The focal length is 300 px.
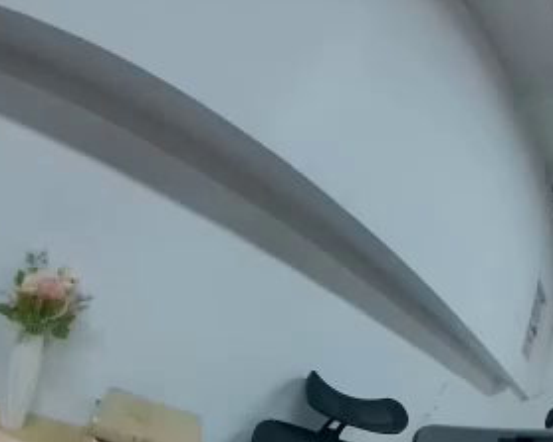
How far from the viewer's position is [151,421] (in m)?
0.472

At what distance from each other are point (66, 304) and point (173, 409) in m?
0.336

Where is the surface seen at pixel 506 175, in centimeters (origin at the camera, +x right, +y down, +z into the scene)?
(128.2, -34.0, 155.1)

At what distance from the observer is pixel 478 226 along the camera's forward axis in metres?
1.270

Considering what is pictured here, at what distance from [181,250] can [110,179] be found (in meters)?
0.238

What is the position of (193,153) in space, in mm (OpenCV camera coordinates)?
(-206, -176, 775)

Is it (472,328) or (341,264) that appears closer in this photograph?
(341,264)

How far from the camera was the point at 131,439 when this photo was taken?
1.316ft

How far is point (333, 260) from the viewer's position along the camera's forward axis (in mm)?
972

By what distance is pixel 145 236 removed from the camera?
686mm

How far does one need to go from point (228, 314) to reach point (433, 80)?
3.867 feet

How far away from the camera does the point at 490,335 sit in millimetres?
1330

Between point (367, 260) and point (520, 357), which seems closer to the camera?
point (367, 260)

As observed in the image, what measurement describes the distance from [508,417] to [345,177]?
295.7 cm

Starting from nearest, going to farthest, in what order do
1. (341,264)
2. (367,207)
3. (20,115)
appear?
(20,115) → (367,207) → (341,264)

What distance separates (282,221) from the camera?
887 mm

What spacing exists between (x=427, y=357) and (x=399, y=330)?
0.303 metres

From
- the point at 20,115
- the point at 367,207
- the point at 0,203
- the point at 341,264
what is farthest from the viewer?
the point at 341,264

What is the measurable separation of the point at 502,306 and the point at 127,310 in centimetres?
183.5

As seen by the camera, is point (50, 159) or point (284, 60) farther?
point (284, 60)

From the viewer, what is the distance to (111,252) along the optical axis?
0.641m

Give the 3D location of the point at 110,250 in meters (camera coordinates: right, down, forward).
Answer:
(-0.380, 0.050, 0.639)

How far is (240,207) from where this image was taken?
82.5 cm
